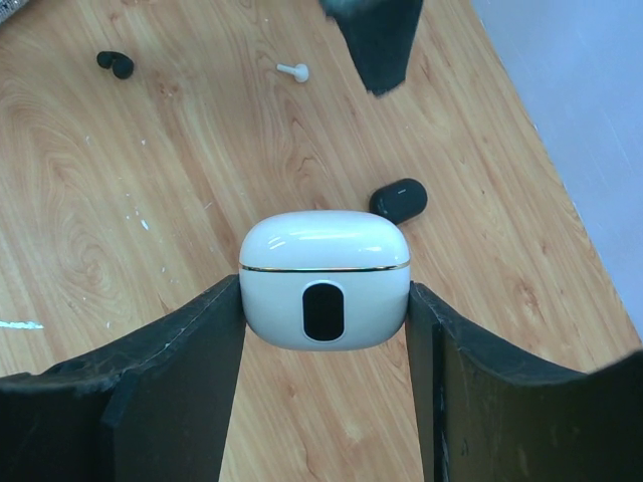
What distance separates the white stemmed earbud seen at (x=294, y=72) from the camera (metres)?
The white stemmed earbud seen at (x=294, y=72) sits about 0.418 metres away.
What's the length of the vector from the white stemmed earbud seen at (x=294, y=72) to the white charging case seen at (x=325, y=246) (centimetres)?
About 33.6 centimetres, straight-line.
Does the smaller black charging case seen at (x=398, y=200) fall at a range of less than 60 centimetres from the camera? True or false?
true
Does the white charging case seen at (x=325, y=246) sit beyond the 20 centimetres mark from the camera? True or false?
false
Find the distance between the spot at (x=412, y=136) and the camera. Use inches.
It's roughly 18.6 inches from the lens.
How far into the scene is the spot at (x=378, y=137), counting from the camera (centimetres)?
Close to 45.3 centimetres.
